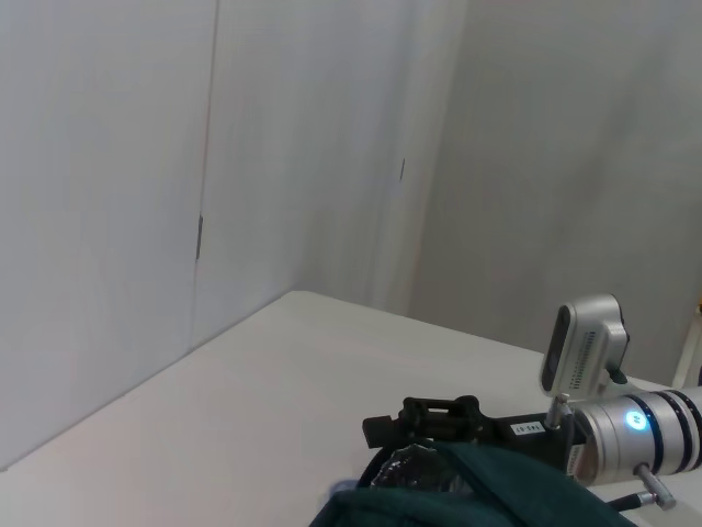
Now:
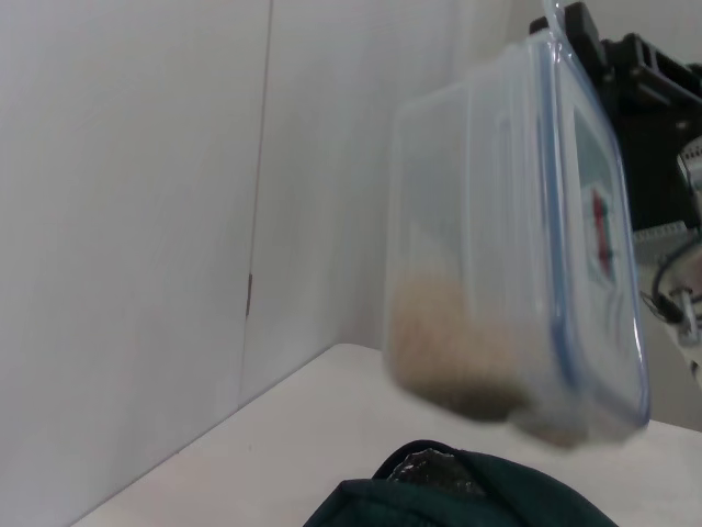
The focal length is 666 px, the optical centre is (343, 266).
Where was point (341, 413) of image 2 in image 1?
[294, 359]
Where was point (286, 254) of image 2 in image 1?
[240, 197]
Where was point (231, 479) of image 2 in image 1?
[180, 422]
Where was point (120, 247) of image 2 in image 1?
[57, 182]
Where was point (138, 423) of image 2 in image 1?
[82, 365]
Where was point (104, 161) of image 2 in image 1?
[38, 89]
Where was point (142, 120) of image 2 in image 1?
[79, 46]
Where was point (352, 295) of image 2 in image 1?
[309, 243]
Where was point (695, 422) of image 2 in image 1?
[642, 372]
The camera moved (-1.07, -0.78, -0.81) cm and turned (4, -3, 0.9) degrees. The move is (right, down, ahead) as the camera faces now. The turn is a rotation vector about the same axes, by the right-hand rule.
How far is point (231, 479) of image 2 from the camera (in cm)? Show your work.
In image 1: (180, 422)
Lens distortion: small
With the camera's turn undone = (180, 422) rotated by (-4, 3, -0.9) degrees = (217, 472)
Disparity in x = 217 - 231 = -14 px
Pixels from centre = 217 - 343 = -126 px
Depth = (focal length * move right - pixels from centre * move ahead) / disparity = (666 * (-1.07) - (-126) * (-0.81)) / (-14) = (-712.62 - 102.06) / (-14) = -814.68 / (-14) = 58.2 cm
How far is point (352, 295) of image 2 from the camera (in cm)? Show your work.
In image 1: (309, 243)
Lens distortion: small
With the camera's turn undone = (309, 243) rotated by (-4, 3, -0.9) degrees = (344, 290)
Disparity in x = 344 - 352 = -8 px, too small to triangulate
Depth by eye: about 94.3 cm
